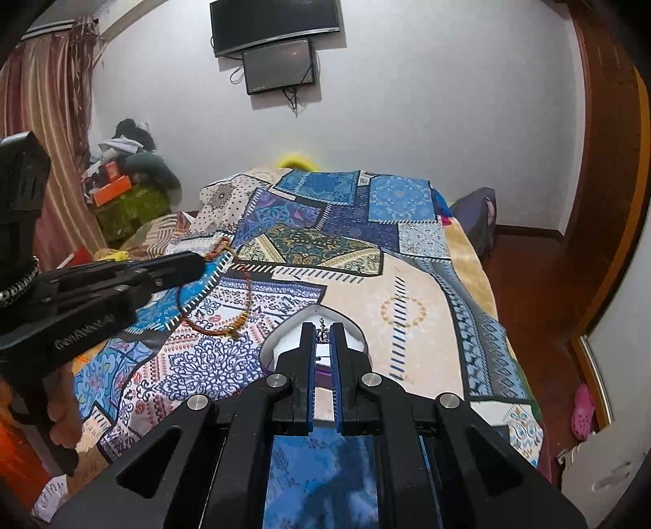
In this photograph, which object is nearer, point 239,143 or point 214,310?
point 214,310

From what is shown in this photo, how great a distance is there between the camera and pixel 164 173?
144.7 cm

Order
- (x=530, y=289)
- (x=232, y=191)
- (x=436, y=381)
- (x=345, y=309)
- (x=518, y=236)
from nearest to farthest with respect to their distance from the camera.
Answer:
(x=436, y=381)
(x=345, y=309)
(x=232, y=191)
(x=530, y=289)
(x=518, y=236)

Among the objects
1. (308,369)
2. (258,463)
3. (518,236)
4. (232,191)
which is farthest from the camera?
(518,236)

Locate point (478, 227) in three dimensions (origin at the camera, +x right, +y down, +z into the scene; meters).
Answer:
(0.876, -0.226, 1.147)

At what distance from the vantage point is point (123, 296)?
88mm

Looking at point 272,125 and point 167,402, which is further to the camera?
point 272,125

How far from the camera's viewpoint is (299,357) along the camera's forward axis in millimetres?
93

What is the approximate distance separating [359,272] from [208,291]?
23.0cm

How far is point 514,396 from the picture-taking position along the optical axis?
16.1 cm

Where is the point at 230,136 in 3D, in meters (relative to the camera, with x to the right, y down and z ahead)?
(-0.541, -0.836, 1.362)

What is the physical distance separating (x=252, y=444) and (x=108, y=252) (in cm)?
125.7

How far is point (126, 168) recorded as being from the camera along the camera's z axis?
119.8 cm

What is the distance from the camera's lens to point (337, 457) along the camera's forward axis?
0.151m

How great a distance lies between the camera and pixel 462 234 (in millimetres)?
578

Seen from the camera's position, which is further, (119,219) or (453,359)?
(119,219)

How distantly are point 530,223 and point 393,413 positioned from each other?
2.077 metres

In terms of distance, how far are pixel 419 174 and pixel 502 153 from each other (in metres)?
0.609

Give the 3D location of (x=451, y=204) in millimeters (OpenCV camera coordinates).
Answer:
(858, -415, 1409)

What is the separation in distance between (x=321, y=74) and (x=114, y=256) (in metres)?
1.315

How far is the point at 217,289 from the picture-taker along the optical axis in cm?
36.8

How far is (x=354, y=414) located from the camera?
67 mm

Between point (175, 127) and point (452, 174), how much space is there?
185.2 centimetres
